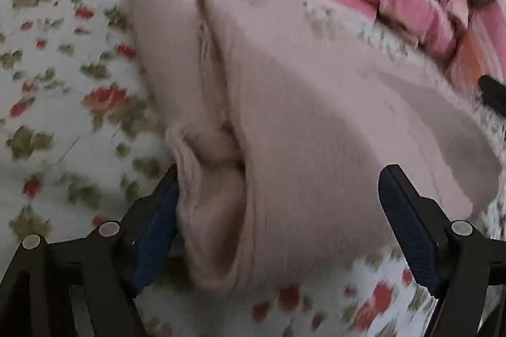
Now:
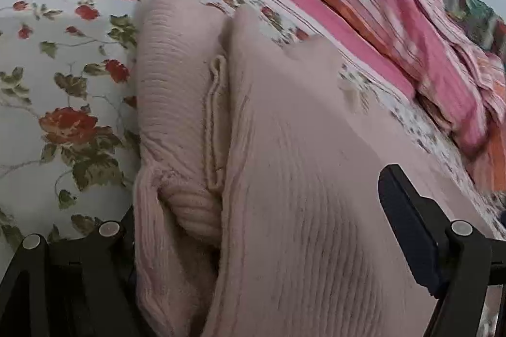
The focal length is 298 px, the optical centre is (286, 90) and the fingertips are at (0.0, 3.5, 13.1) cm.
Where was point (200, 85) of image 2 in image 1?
[193, 49]
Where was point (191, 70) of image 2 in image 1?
[182, 39]
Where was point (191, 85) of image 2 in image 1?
[185, 51]
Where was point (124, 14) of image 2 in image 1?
[113, 7]
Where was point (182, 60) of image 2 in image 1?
[172, 33]
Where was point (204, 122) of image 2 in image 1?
[203, 76]
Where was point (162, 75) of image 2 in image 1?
[160, 49]
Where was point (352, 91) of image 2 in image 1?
[317, 23]
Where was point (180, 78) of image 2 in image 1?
[175, 47]
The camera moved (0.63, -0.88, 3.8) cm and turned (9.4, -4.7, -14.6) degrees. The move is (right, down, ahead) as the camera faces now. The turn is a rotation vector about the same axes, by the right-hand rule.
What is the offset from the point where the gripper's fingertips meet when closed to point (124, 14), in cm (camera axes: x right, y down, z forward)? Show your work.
In image 1: (113, 7)
Lens distortion: significant, but it mostly cancels in the depth
Without the rotation = (113, 7) rotated by (-9.4, 4.7, 14.6) degrees = (168, 25)
Disparity in x = 168 − 124 = 44 px
Pixels from centre = 168 − 286 = -118 px
Depth = (focal length × move right − pixels from centre × move ahead) ÷ disparity = (298 × 0.63 − (-118) × 3.8) ÷ 44 = (187.74 − (-448.4)) ÷ 44 = 636.14 ÷ 44 = 14.5 cm
Right of the camera ≈ -9.1 cm
Down from the camera ≈ -4.2 cm
Offset = (right, down, depth) − fingertips = (-9.1, -4.2, 14.5) − (0.0, 3.5, 13.1) = (-9.1, -7.7, 1.4) cm
Would the fingertips close on that exact spot? no
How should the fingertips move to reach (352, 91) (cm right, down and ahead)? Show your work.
In image 1: (317, 23)
Lens distortion: small
Without the rotation = (317, 23) rotated by (-9.4, 4.7, 14.6) degrees = (351, 85)
Disparity in y = 85 − 91 = -6 px, too small to triangulate
Depth by eye ≈ 31.8 cm
Right of the camera = (x − centre x) × depth ÷ focal length = (352 − 286) × 31.8 ÷ 298 = 7.0 cm
Down from the camera = (y − centre y) × depth ÷ focal length = (91 − 90) × 31.8 ÷ 298 = 0.1 cm
Offset = (right, down, depth) − fingertips = (7.0, 0.1, 31.8) − (0.0, 3.5, 13.1) = (7.0, -3.4, 18.7) cm
Would the fingertips close on that exact spot? no
